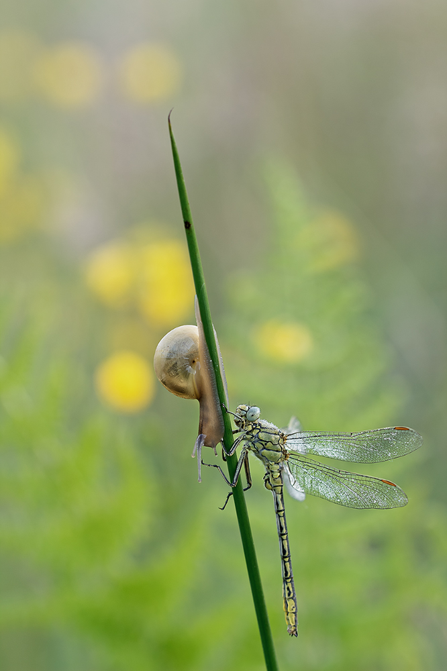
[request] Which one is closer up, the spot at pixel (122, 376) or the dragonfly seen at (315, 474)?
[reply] dragonfly seen at (315, 474)
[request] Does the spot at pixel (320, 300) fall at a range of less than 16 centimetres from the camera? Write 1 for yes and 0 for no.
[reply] 0
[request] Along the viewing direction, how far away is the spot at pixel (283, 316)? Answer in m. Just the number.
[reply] 0.268
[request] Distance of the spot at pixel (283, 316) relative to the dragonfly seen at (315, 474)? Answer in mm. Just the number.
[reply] 81
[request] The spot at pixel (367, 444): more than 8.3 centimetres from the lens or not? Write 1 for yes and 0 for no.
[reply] 1
